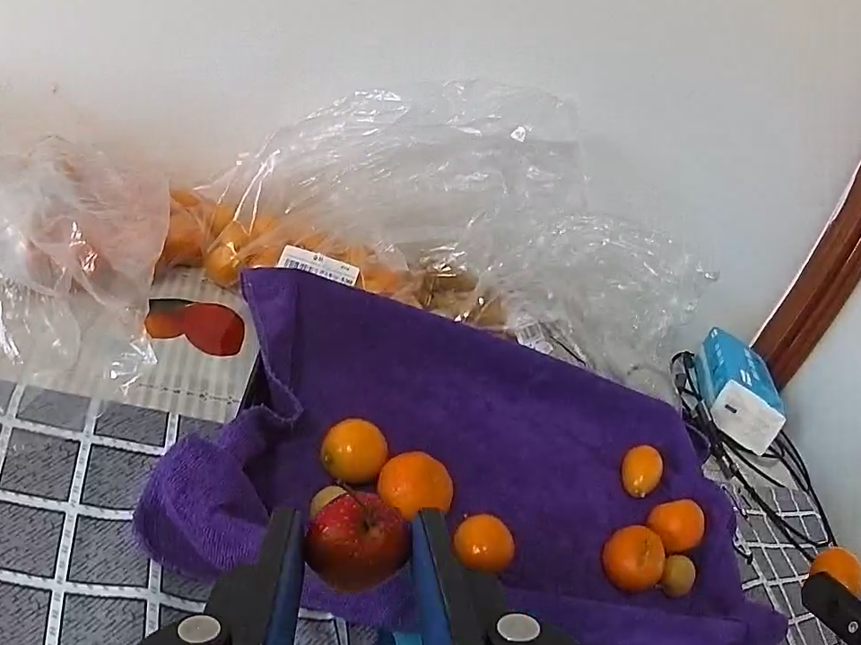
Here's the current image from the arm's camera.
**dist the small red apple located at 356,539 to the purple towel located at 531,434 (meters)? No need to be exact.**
0.29 meters

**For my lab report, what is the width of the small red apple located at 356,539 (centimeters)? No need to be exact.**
2 centimeters

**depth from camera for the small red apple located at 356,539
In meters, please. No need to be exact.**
0.11 meters

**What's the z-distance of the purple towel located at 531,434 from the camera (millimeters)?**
369 millimeters

